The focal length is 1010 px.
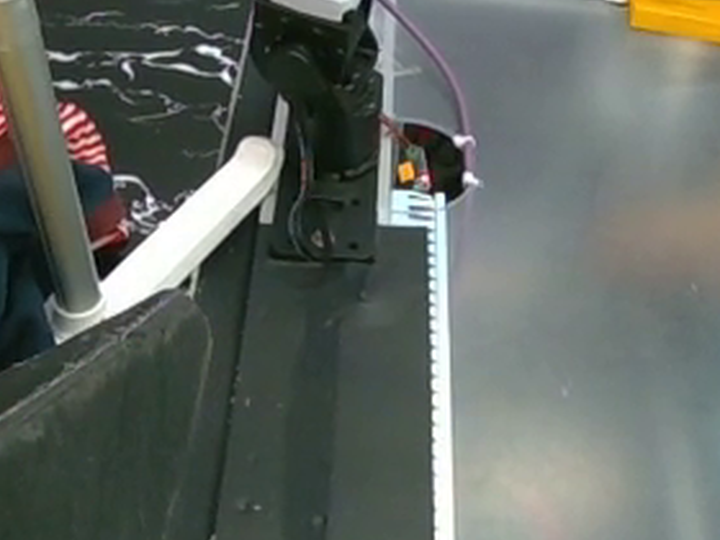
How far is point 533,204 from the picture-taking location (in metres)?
0.73

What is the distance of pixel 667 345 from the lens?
66.0cm

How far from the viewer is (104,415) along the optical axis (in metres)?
0.12

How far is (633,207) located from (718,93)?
0.592 ft

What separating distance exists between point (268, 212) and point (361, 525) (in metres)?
0.24

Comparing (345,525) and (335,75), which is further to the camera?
(335,75)

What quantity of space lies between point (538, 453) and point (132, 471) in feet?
1.64

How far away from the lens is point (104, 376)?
117 millimetres

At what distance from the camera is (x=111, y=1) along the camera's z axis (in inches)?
33.43

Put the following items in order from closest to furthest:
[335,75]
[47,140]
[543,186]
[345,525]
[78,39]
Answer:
[47,140] → [345,525] → [335,75] → [543,186] → [78,39]

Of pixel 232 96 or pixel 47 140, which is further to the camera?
pixel 232 96

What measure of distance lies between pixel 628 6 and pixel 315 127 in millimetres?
403

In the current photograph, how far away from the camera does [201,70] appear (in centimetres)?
80.5

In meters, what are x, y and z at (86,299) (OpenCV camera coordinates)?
(-0.149, 0.015, 0.585)

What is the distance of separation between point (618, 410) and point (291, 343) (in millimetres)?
208

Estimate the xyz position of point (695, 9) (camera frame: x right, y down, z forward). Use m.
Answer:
(0.315, -0.245, 0.894)

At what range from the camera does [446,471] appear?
590 millimetres

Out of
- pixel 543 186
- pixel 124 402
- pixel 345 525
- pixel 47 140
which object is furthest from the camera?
pixel 543 186

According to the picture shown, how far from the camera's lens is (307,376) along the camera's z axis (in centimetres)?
62.6

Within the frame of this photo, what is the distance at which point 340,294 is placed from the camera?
26.31 inches

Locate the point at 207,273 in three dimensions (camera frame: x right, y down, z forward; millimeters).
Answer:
(-97, 1, 679)

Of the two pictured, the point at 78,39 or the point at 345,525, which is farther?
the point at 78,39

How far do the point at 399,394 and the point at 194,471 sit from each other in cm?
12.5
